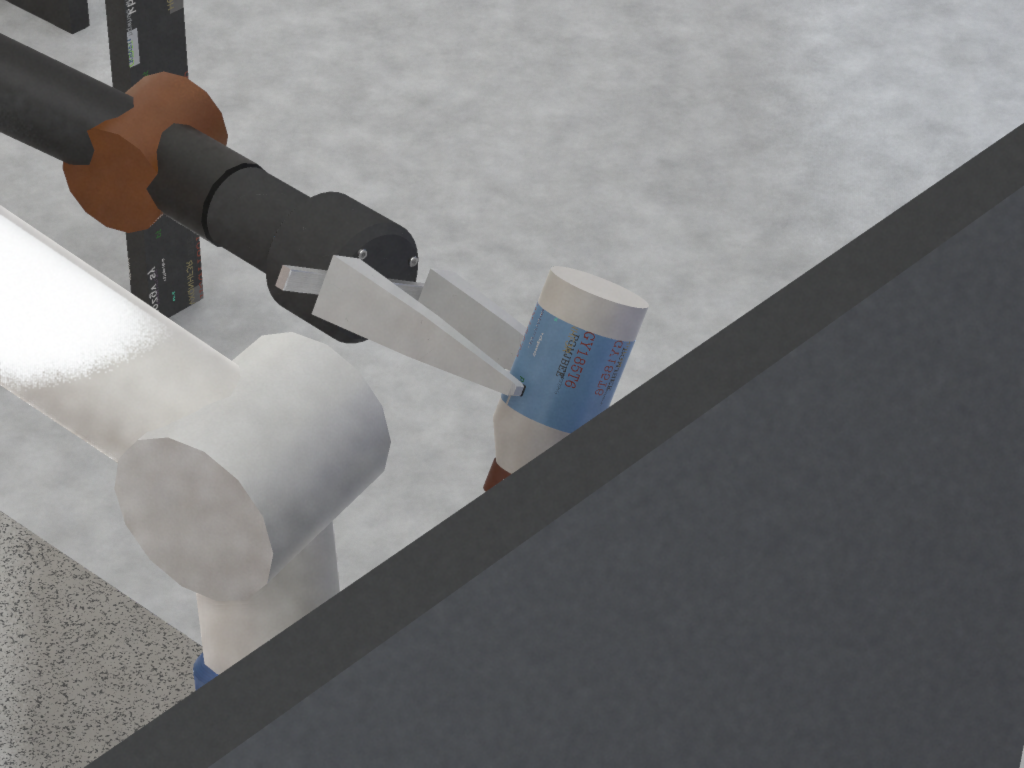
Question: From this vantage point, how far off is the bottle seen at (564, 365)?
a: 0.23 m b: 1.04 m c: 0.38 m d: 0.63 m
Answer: b

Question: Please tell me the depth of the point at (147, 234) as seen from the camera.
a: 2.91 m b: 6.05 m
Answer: a

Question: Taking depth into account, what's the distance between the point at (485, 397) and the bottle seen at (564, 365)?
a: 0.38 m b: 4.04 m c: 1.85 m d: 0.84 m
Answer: c

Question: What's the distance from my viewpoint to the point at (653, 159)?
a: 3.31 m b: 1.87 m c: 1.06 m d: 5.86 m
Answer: a

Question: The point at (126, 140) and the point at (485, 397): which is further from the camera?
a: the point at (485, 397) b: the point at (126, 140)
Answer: a

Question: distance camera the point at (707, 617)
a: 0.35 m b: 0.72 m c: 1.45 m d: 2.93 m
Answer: b

